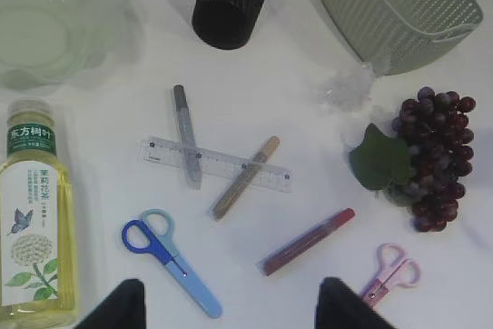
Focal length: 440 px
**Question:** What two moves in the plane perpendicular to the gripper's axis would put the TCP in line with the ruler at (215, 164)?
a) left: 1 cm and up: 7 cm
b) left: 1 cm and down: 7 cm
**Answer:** b

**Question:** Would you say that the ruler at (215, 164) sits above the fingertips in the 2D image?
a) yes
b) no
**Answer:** a

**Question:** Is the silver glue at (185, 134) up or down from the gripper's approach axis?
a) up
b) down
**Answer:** b

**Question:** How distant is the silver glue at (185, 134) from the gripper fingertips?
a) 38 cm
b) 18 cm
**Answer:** a

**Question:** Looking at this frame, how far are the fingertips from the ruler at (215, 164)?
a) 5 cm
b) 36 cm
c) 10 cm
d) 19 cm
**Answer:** b

